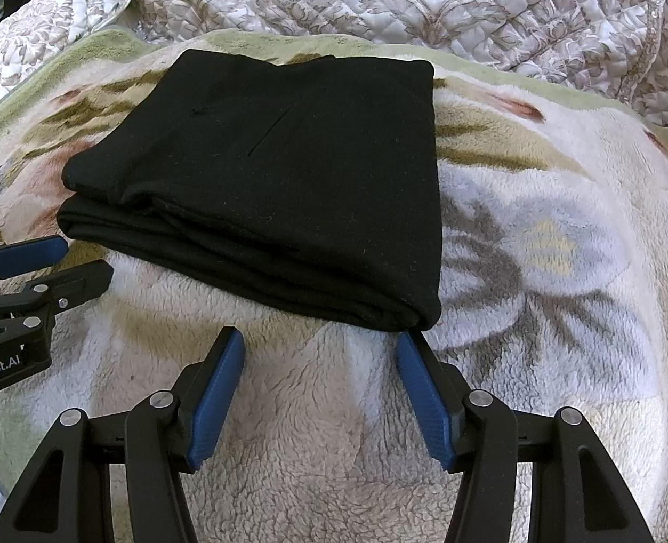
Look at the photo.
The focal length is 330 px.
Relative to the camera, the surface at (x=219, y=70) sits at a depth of 20.2 cm.
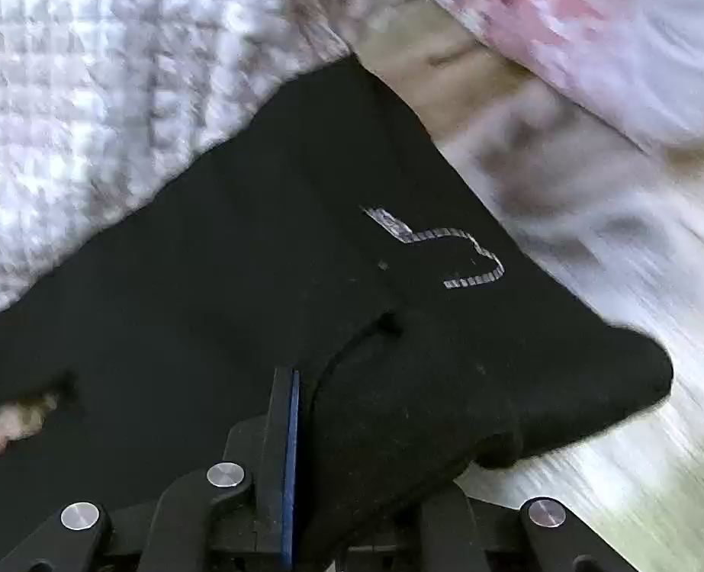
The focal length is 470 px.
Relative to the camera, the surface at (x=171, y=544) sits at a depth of 6.0 cm.
